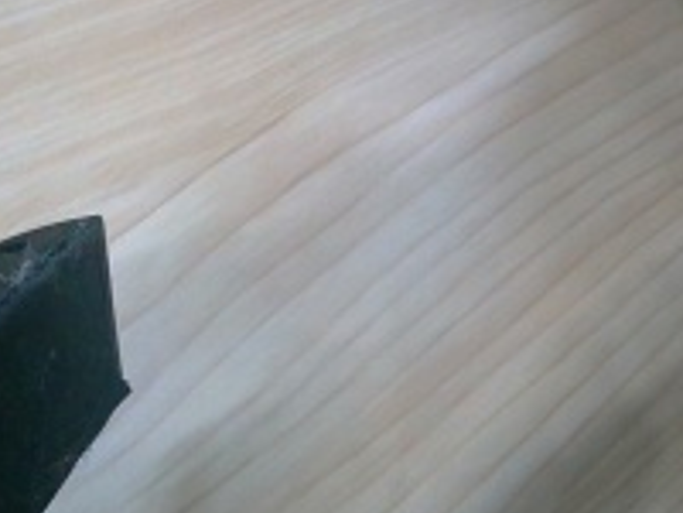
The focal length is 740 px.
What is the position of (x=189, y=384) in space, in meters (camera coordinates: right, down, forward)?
(-0.025, 0.021, 0.124)

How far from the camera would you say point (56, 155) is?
5.64 inches

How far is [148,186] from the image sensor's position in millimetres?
141

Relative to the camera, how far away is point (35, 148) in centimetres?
14.4

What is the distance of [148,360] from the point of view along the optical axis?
0.13 metres

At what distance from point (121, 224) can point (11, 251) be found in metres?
0.06

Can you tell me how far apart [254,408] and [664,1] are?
131 millimetres

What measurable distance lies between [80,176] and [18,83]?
0.03 m

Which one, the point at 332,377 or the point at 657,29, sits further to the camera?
the point at 657,29

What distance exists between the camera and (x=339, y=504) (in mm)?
117

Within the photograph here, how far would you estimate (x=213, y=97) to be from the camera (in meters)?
0.15

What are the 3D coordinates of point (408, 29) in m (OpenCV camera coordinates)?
(0.015, -0.050, 0.161)

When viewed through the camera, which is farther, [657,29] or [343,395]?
[657,29]

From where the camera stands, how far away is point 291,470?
11.9 cm

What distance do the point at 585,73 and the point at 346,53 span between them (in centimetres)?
5.2

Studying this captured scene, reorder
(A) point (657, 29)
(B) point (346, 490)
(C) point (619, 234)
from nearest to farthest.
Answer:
(B) point (346, 490) < (C) point (619, 234) < (A) point (657, 29)

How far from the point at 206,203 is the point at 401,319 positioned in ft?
0.14

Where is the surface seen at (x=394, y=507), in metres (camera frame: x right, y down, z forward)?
(0.008, 0.039, 0.116)

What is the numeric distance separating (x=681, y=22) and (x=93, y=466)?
0.501 ft

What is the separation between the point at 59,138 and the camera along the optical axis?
14.5 centimetres

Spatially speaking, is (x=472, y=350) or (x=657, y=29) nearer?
(x=472, y=350)

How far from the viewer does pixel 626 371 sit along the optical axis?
12.7cm

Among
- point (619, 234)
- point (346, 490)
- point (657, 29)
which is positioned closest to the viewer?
point (346, 490)
